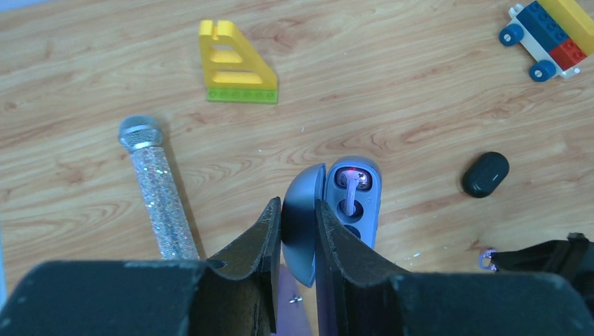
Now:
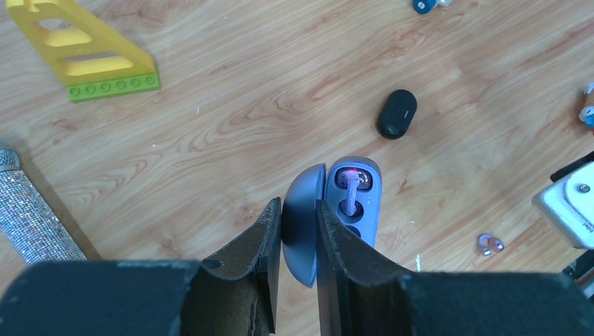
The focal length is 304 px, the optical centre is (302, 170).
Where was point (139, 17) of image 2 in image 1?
[275, 41]
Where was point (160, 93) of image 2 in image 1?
[275, 107]
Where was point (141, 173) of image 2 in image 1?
[244, 171]
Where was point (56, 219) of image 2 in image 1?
[176, 192]
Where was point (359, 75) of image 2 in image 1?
[456, 129]
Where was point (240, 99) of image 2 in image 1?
[341, 127]
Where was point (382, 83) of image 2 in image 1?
[477, 141]
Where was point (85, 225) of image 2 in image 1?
[193, 201]
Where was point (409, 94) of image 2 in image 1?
[502, 157]
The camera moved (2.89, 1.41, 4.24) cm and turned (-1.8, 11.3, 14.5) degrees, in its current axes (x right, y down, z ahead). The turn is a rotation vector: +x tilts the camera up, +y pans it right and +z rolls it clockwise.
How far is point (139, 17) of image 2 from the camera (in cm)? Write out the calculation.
In image 1: (275, 41)
Lens distortion: small
Corrected for the turn = (275, 41) rotated by (1.8, -11.3, -14.5) degrees = (177, 42)
Parallax in x = 177 - 139 = 38 px
Pixels from centre = 177 - 302 = -125 px
Depth = (focal length · move right - pixels from centre · move ahead) / parallax = (304 · 2.89 - (-125) · 4.24) / 38 = (878.56 - (-530)) / 38 = 1408.56 / 38 = 37.1 cm
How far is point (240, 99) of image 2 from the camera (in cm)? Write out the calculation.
In image 1: (341, 127)
Lens distortion: small
Corrected for the turn = (341, 127) rotated by (1.8, -11.3, -14.5) degrees = (268, 117)
Parallax in x = 268 - 240 = 28 px
Pixels from centre = 268 - 302 = -34 px
Depth = (focal length · move right - pixels from centre · move ahead) / parallax = (304 · 2.89 - (-34) · 4.24) / 28 = (878.56 - (-144.16)) / 28 = 1022.72 / 28 = 36.5 cm
